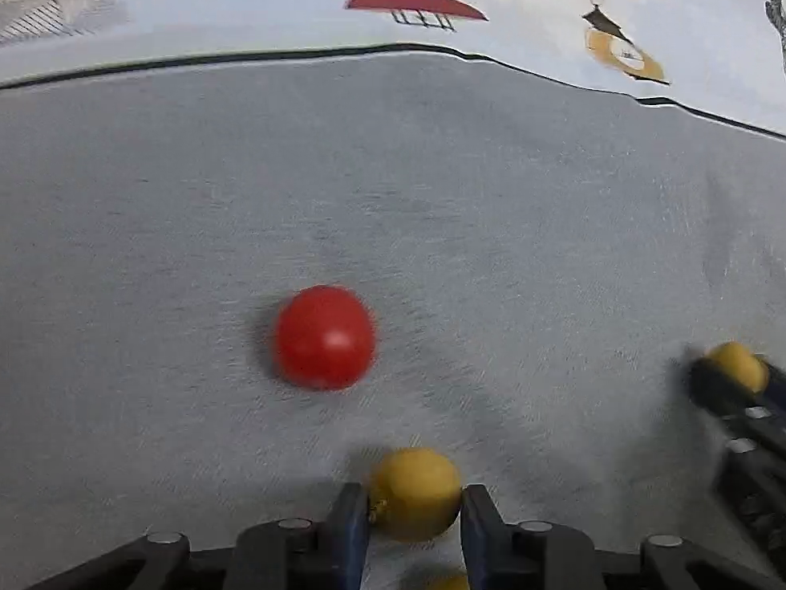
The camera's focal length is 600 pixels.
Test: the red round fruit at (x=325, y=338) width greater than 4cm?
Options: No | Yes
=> No
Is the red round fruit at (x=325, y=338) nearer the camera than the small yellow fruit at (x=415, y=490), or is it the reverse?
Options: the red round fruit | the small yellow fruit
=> the small yellow fruit
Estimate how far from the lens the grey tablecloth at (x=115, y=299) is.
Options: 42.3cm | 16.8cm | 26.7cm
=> 16.8cm
